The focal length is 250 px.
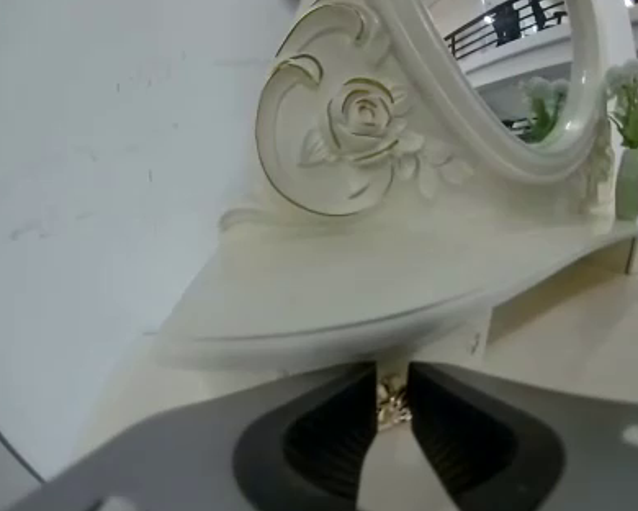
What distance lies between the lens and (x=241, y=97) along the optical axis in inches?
8.03

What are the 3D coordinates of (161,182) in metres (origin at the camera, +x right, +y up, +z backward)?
(-0.152, 0.065, -0.221)

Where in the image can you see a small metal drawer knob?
(390,398)

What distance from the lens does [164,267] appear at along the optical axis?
24.9cm

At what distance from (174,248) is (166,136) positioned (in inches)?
4.13

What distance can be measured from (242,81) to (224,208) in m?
0.119

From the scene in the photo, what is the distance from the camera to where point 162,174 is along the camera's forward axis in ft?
0.719

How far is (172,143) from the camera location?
0.211m

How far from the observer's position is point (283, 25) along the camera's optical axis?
18.2 centimetres

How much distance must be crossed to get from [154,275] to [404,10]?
364 mm

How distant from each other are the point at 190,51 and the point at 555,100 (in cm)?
57.1

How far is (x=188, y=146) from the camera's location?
214mm

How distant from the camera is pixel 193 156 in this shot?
0.714 feet

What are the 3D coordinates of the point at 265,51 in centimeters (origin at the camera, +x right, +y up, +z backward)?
(-5.9, 18.3, -19.1)

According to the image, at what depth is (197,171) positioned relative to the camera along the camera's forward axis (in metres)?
0.223
